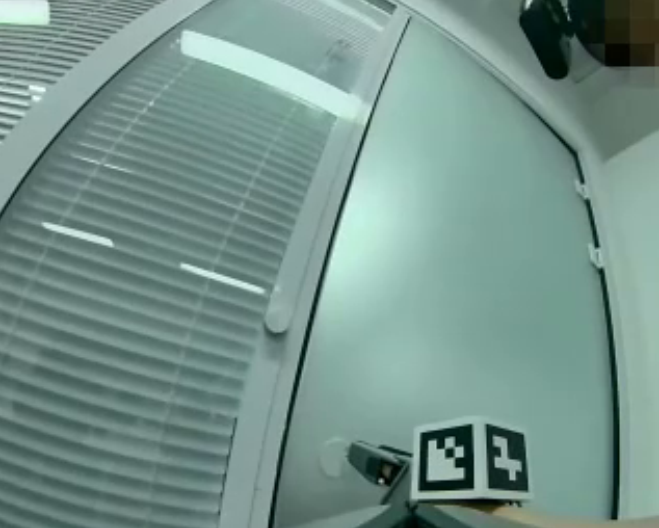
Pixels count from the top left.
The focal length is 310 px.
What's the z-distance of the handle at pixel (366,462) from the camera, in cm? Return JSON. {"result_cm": 27.1}
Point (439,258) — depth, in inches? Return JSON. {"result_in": 21.4}
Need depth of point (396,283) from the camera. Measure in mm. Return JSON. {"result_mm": 487}
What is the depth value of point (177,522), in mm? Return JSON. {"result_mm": 258}
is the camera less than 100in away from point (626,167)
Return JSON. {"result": true}
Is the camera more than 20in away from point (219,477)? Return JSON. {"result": false}
